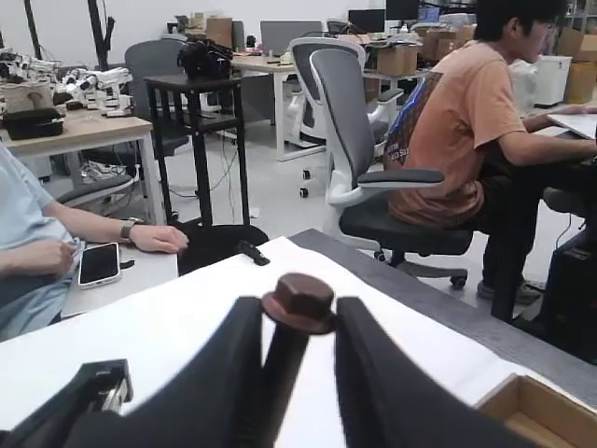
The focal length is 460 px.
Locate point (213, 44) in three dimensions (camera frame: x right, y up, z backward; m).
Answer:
(-0.386, 0.704, -2.049)

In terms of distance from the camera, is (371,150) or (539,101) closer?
(371,150)

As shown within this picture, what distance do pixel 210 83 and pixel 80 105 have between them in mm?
557

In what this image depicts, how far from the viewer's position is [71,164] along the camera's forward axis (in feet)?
8.81

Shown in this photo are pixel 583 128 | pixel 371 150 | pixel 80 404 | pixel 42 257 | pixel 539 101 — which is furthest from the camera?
pixel 539 101

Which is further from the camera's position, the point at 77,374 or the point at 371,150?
the point at 371,150

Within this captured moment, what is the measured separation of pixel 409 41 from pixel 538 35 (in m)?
2.01

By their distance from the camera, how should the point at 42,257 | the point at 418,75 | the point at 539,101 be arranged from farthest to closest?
the point at 539,101, the point at 418,75, the point at 42,257

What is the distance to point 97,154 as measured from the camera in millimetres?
2596

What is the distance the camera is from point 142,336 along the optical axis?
0.58 metres

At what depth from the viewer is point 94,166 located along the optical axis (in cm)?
273.3

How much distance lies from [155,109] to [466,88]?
1419mm

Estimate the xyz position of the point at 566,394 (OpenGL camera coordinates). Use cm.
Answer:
(27.5, -19.8, -47.6)

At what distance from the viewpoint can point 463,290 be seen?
1.88 meters

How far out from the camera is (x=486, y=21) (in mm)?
1392

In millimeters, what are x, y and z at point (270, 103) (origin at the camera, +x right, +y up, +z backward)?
(-272, 939, -4328)

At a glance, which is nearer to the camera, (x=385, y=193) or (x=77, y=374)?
(x=77, y=374)

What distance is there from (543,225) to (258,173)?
188.0 cm

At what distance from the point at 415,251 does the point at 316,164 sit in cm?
204.6

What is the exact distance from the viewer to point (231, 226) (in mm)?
1199

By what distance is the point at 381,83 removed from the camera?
136.02 inches

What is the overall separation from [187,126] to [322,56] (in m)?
0.78

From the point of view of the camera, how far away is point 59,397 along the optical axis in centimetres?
17.0
